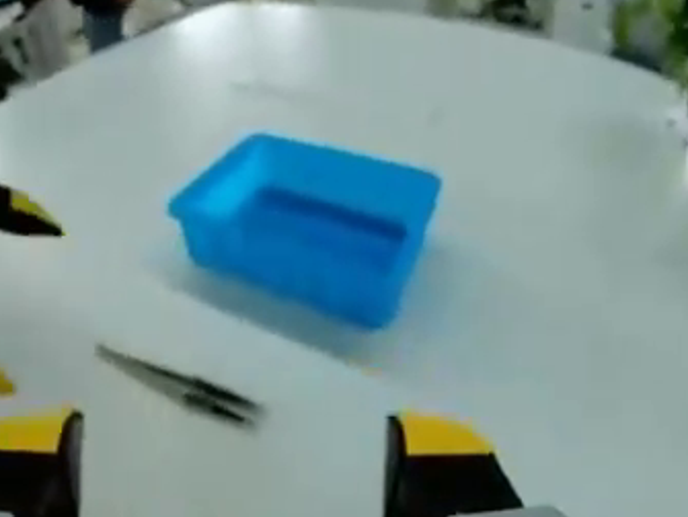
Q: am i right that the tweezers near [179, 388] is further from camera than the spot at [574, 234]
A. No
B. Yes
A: A
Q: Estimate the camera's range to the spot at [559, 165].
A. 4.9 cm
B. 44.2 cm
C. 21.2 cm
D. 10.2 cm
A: B
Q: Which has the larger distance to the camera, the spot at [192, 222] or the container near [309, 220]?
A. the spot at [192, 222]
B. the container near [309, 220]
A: B
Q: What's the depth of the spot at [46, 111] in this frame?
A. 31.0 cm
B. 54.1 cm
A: B
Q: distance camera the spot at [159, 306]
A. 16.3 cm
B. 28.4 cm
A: B
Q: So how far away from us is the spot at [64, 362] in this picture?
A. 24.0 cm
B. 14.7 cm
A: A
